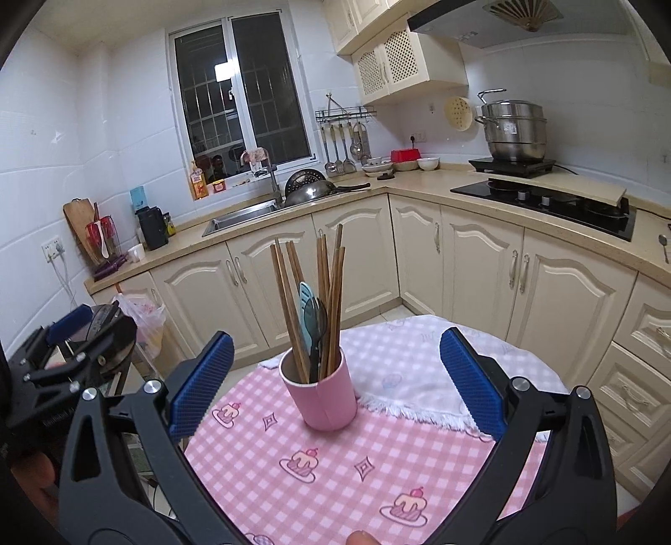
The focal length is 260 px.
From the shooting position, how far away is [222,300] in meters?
1.191

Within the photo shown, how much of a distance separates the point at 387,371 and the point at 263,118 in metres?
1.748

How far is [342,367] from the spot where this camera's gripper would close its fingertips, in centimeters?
17.1

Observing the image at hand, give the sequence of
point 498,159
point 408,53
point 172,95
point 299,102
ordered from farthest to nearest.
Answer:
point 299,102 > point 172,95 > point 408,53 > point 498,159

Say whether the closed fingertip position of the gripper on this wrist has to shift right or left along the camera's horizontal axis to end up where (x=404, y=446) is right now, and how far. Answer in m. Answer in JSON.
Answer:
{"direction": "right", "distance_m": 0.082}

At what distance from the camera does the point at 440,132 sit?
4.861 ft

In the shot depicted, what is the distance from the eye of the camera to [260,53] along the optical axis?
135.7 cm

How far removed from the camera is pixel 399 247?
1.424 meters

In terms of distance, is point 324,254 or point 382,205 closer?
point 324,254

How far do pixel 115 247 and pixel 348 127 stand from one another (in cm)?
173.0

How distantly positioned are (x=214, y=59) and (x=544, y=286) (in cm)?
221.2

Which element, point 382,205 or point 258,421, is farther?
point 382,205

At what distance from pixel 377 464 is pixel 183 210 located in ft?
5.652

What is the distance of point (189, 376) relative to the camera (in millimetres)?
73

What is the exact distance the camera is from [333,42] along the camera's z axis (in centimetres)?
141.3

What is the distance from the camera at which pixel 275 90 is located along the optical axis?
1509mm

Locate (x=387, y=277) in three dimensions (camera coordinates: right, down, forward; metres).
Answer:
(0.293, 0.115, 1.526)

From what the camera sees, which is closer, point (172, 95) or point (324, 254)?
point (324, 254)

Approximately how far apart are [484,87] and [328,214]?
1125 millimetres

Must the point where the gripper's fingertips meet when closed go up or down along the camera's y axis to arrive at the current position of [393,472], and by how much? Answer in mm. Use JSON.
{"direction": "down", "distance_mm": 216}

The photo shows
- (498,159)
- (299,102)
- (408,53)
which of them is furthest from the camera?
(299,102)

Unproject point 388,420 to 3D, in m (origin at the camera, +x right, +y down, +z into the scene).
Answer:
(0.068, 0.218, 0.294)

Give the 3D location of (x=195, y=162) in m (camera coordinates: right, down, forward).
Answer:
(-0.964, -0.650, 1.480)

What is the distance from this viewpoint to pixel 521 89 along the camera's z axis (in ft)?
2.653

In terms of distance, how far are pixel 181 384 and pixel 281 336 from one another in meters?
1.400

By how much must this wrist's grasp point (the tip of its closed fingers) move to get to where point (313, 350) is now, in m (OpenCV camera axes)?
(-0.032, 0.079, 0.181)

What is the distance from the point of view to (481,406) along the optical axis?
2.65 inches
